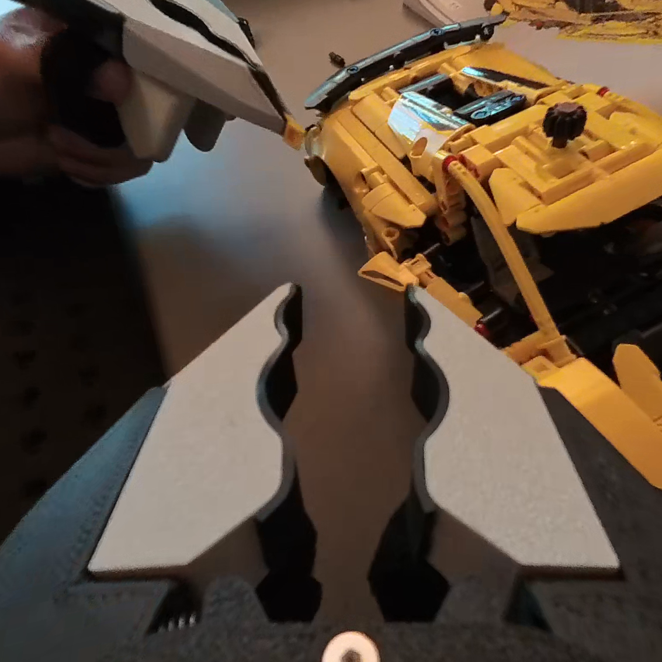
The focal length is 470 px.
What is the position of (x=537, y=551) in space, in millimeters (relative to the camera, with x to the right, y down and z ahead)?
(29, 30, 62)

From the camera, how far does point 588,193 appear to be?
0.141 metres

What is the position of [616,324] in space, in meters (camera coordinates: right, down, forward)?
(0.090, -0.002, 0.141)

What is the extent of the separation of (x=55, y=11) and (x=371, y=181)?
0.430ft

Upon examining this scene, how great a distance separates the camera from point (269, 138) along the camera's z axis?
31.5 centimetres

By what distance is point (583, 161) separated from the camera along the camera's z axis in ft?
0.488

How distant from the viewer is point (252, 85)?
0.185 metres

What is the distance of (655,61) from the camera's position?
0.835ft

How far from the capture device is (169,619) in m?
0.060

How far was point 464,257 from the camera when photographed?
0.610 ft

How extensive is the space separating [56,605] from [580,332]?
0.473 ft

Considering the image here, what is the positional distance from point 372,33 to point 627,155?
0.937 feet

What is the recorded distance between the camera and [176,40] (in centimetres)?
18.0

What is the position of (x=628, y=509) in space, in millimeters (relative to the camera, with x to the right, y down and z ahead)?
(44, 26, 66)

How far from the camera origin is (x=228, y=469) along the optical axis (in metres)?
0.078
